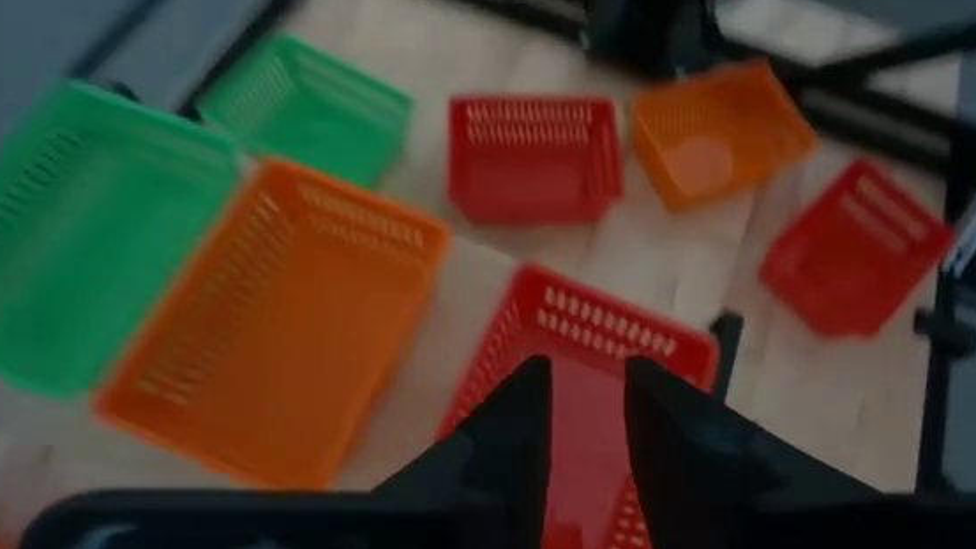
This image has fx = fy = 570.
in this photo, which way does the green basket at <299, 106> have to slide to end up at the orange basket at <722, 131>: right or left?
(a) right
(b) left
a
From this view, does the orange basket at <722, 131> appear narrower than 10 inches?
(a) Yes
(b) No
a
